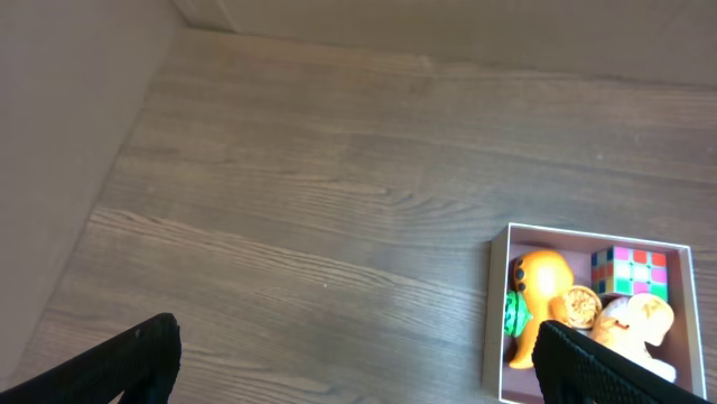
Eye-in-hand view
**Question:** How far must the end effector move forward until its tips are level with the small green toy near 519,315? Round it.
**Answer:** 25 centimeters

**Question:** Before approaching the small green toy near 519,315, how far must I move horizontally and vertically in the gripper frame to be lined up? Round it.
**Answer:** right 18 centimeters; down 23 centimeters

